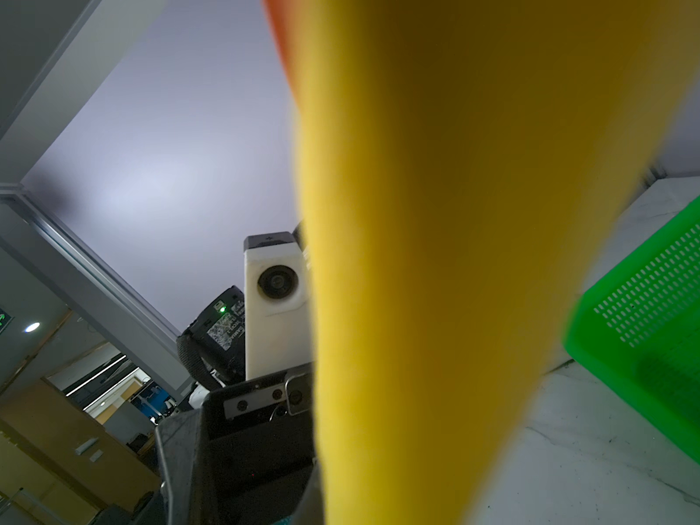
(1) Which one is less deep in the scene, the point at (x=183, y=246) or the point at (x=287, y=351)?
Solution: the point at (x=287, y=351)
(2) Compare the depth of the point at (x=680, y=124) and the point at (x=89, y=44); which is closer to the camera?
Solution: the point at (x=680, y=124)
(3) Which is nearer to the camera, would you say: the point at (x=654, y=377) or the point at (x=53, y=59)?
Solution: the point at (x=654, y=377)
(4) What distance is there between the point at (x=287, y=351) and the point at (x=89, y=44)? A rough figure will do.
Solution: 103 cm
(5) The point at (x=82, y=145) is how far from the camera? A rough figure will do.
Solution: 64 cm
